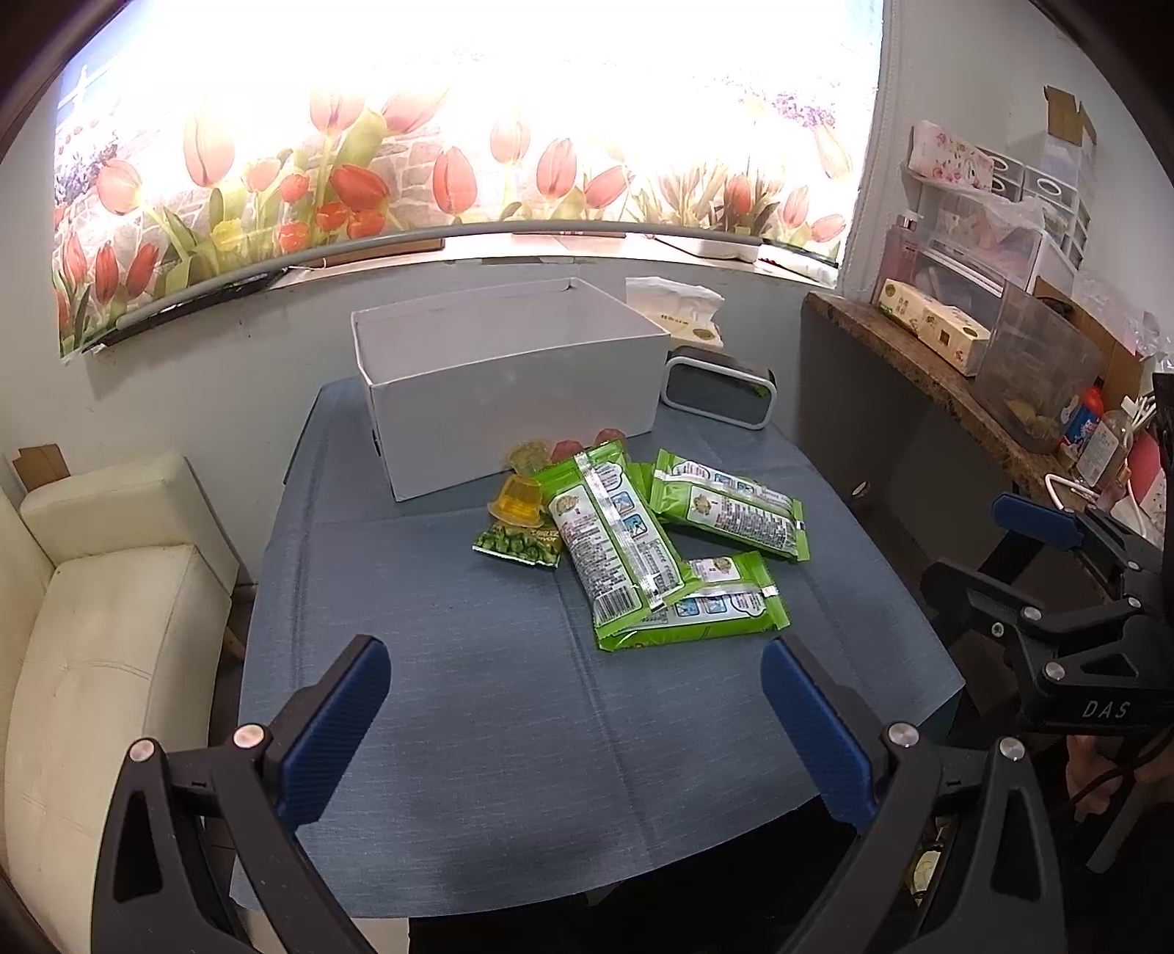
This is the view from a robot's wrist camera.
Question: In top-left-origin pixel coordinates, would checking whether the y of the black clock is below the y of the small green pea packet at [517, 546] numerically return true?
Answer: Yes

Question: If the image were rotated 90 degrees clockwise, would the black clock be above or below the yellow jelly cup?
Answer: Below

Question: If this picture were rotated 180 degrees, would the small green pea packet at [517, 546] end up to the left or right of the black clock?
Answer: Right

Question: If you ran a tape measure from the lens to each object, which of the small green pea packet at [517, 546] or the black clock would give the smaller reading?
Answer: The small green pea packet

